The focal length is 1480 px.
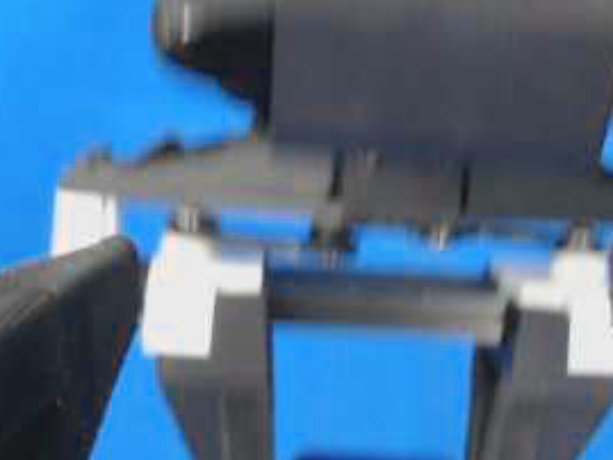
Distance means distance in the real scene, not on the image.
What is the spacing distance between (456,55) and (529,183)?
0.037 meters

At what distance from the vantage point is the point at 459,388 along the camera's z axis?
1.655 ft

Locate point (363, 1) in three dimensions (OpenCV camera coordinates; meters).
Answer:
(0.009, -0.036, 0.234)

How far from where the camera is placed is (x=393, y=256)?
0.535 meters

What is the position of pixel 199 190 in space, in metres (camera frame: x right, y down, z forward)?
(-0.020, -0.007, 0.272)

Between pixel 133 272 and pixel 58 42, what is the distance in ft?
1.562

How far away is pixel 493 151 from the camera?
247 millimetres

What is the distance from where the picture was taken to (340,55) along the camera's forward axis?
23.8cm

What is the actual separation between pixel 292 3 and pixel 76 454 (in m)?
0.112

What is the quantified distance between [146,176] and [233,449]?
0.052 m

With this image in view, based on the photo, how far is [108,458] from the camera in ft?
1.537

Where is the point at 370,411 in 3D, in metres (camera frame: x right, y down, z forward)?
(0.021, 0.060, 0.493)

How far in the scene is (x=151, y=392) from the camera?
490mm

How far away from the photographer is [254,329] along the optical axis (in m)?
0.264

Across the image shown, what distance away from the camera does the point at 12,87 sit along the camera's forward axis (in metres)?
0.594

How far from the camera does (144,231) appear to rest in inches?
21.14

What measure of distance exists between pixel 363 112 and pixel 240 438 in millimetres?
67

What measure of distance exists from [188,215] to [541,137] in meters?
0.069
